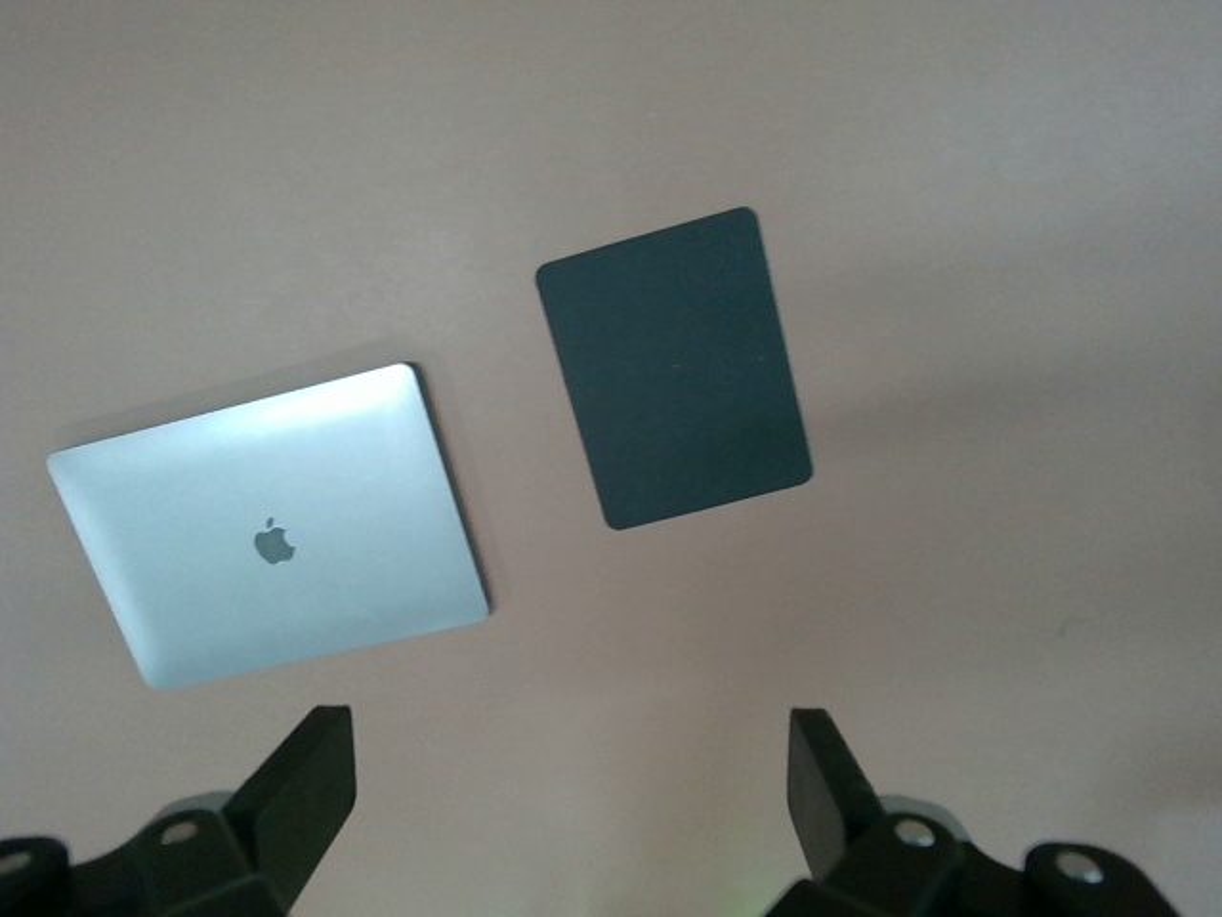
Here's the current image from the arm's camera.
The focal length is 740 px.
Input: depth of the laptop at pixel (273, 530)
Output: 578 millimeters
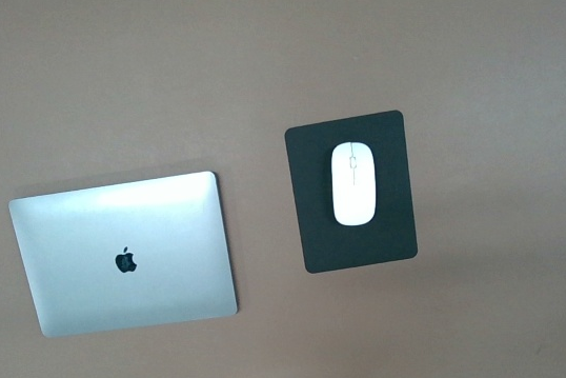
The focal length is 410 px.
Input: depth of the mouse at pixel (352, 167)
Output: 542 millimeters
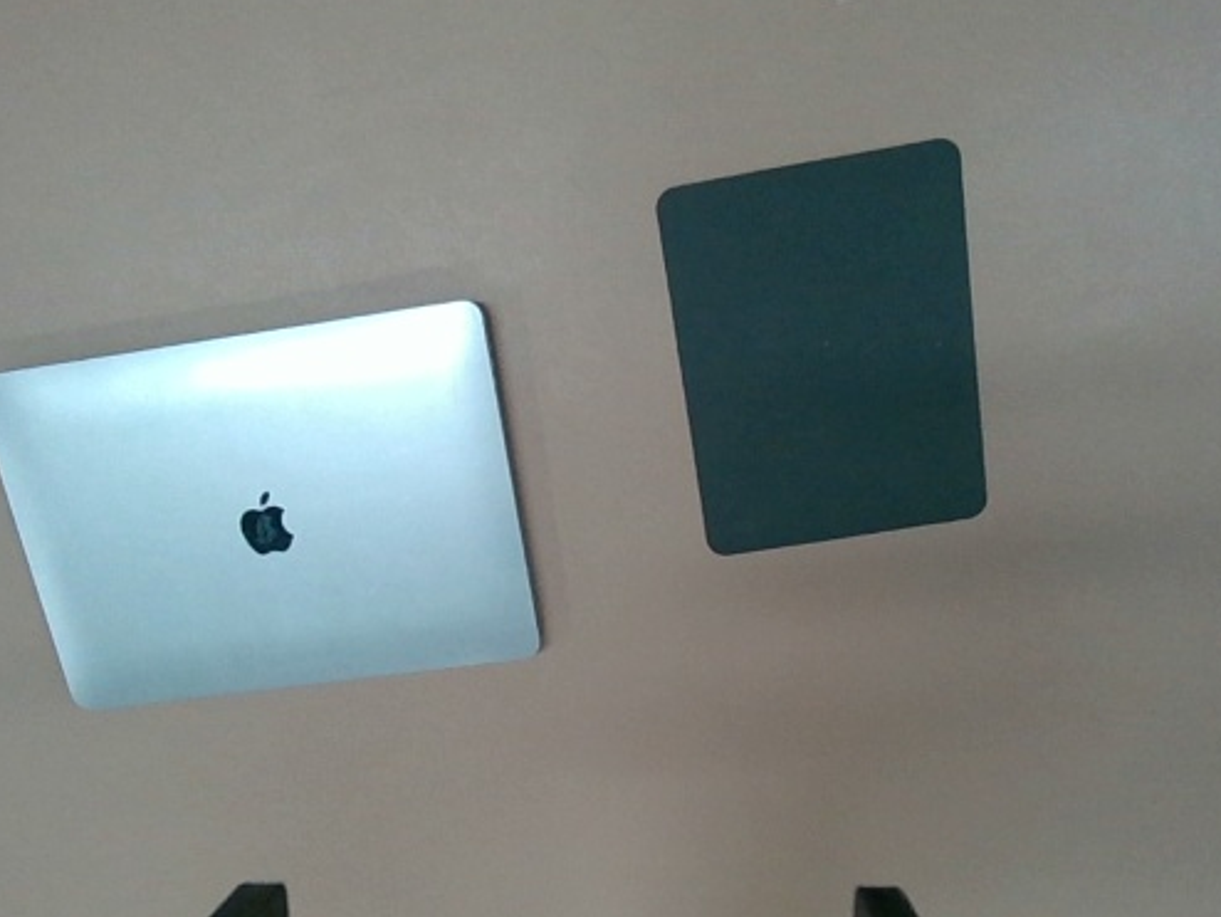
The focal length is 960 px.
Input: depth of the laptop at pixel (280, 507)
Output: 563 millimeters
